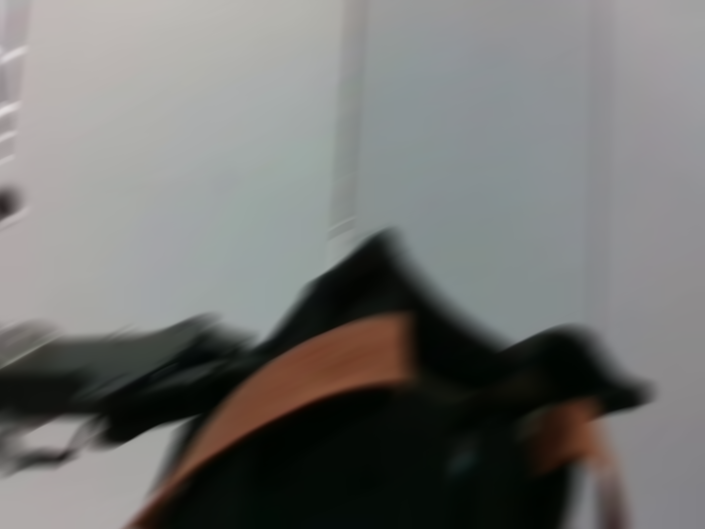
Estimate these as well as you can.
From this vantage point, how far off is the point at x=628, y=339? 661 mm
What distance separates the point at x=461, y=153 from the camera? 746 mm
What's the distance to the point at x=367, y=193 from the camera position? 842 mm
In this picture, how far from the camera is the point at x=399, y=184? 806 mm
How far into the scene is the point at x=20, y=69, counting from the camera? 702 mm
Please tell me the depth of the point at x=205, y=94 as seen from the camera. 807 mm
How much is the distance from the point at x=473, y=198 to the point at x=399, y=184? 110 mm
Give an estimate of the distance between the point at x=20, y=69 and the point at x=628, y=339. 679 mm
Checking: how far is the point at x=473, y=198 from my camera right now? 732 mm
